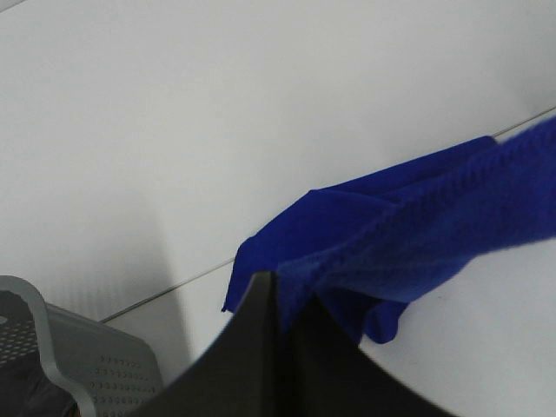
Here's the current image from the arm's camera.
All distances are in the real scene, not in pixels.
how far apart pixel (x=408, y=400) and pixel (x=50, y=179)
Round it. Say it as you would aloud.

sixty centimetres

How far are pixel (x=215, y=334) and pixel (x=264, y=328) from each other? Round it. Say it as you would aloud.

thirty-eight centimetres

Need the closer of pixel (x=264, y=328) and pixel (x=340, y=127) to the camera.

pixel (x=264, y=328)

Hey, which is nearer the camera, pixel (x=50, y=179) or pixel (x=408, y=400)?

pixel (x=408, y=400)

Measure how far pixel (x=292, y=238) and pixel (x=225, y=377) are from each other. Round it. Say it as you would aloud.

forty centimetres

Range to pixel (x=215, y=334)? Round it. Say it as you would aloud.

forty-four centimetres

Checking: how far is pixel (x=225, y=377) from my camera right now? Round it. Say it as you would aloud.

seven centimetres

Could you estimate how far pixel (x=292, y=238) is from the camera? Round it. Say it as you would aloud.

forty-six centimetres

